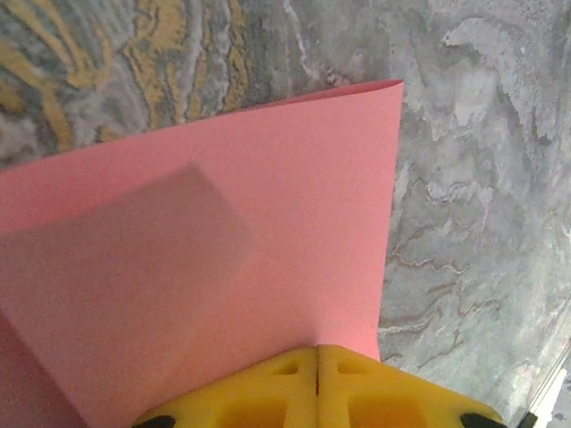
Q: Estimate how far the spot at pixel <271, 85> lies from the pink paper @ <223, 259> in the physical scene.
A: 27mm
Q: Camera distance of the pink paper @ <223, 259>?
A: 67mm
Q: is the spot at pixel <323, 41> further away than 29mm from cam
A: yes
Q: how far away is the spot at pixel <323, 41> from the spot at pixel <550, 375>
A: 533mm
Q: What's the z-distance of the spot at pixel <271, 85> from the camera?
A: 64mm
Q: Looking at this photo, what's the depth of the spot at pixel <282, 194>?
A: 72mm
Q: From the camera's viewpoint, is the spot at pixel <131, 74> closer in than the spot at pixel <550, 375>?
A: yes
